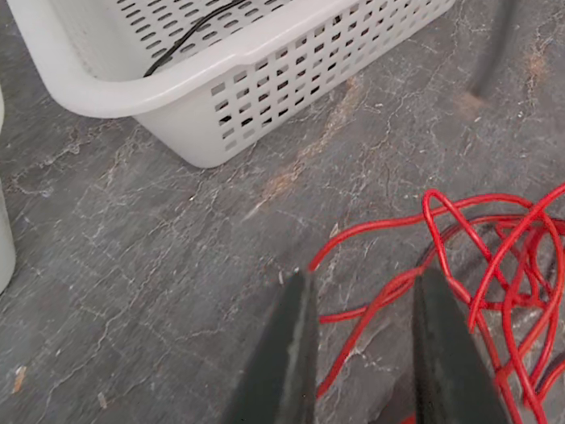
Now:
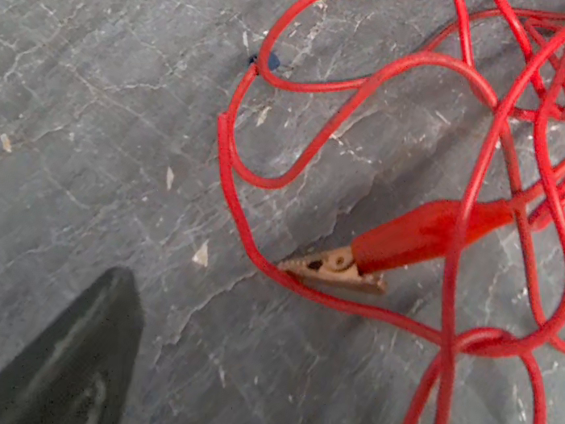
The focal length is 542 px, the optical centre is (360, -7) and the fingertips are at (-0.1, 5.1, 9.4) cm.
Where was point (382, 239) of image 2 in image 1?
out of view
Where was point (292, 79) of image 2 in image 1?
[321, 307]
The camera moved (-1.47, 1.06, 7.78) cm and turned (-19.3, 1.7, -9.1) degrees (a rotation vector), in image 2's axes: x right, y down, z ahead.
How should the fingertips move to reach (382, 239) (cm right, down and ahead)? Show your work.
Match in image 1: out of view, so can't triangulate
Estimated depth ~ 14.5 cm
Right of the camera ~ 0.6 cm
Down from the camera ~ 6.2 cm
Offset = (right, down, depth) - fingertips = (0.6, 6.2, 14.5) - (-0.1, 5.1, 9.4) = (0.7, 1.1, 5.1) cm
Between the fingers? no
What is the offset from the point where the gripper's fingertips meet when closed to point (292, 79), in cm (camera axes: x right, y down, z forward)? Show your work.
Match in image 1: (321, 307)
Lens distortion: small, but non-square pixels can throw off triangulation
Estimated depth ~ 18.7 cm
Right of the camera ~ -2.3 cm
Down from the camera ~ 2.8 cm
Offset = (right, down, depth) - fingertips = (-2.3, 2.8, 18.7) - (-0.1, 5.1, 9.4) = (-2.2, -2.3, 9.3) cm
Between the fingers? no
